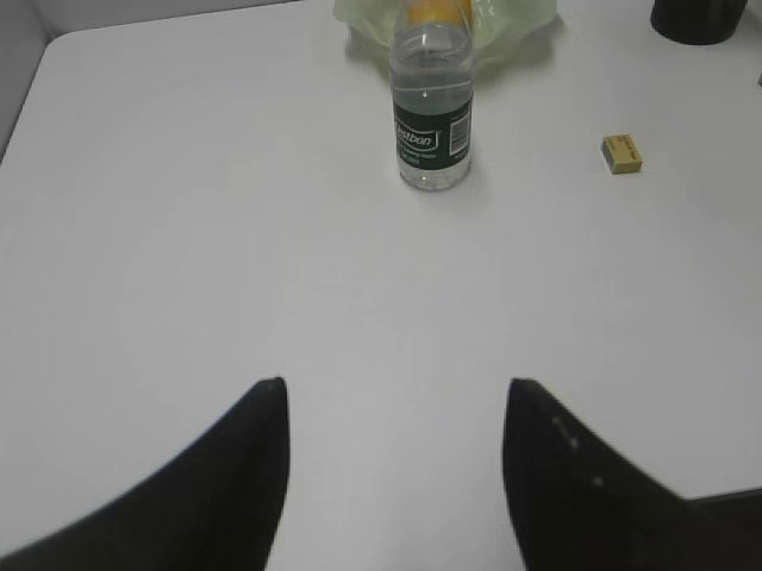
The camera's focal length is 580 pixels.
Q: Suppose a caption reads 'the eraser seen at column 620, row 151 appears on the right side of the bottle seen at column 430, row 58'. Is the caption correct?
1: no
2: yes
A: 2
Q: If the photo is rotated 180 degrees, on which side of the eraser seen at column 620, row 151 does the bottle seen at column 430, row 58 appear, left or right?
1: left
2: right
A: 2
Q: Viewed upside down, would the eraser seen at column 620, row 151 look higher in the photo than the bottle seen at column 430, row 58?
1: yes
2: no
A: 1
